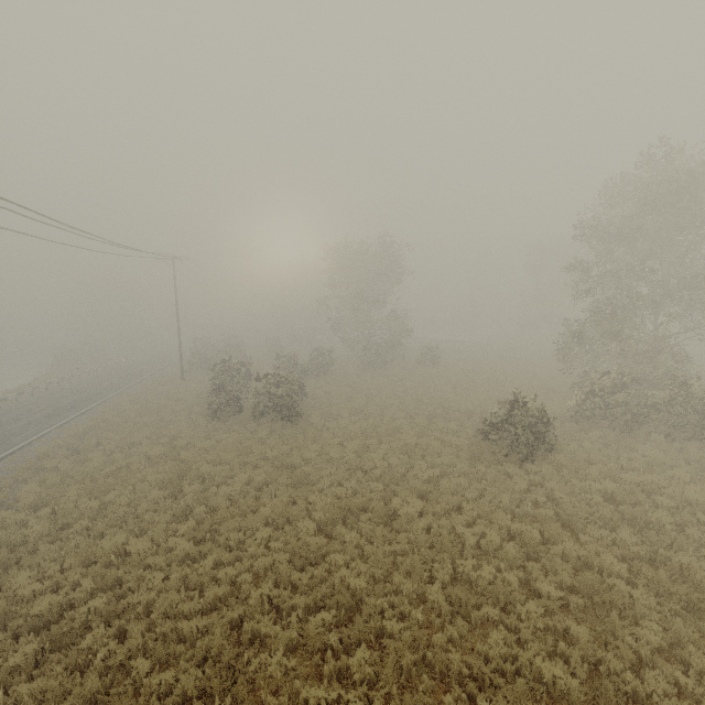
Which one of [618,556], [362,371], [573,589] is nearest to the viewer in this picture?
[573,589]

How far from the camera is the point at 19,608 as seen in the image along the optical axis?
27.5 feet

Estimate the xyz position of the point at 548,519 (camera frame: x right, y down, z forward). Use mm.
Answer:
(5781, 4934, 10422)

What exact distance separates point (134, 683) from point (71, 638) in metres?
2.17

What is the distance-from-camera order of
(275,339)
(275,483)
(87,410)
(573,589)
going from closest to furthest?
(573,589)
(275,483)
(87,410)
(275,339)

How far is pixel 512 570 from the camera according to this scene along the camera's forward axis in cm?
877

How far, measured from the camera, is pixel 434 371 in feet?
103

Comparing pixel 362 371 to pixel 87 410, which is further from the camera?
pixel 362 371

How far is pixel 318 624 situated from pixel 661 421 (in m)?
18.6

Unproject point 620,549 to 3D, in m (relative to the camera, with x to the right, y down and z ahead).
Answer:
(7.16, 5.25, 9.41)

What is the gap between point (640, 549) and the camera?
9297 millimetres

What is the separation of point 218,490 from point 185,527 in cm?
241

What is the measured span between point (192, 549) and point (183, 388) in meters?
22.8

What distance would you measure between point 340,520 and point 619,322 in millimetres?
19388

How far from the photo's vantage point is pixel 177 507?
11852mm

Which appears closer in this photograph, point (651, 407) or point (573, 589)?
point (573, 589)

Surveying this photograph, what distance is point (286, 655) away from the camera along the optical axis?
7.32 metres

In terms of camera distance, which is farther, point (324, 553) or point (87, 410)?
point (87, 410)

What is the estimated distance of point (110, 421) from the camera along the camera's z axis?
22266 millimetres

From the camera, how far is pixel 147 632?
8.02 metres

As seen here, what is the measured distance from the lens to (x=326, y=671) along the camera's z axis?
668cm

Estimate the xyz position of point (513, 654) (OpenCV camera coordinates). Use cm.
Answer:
(316, 592, 691)
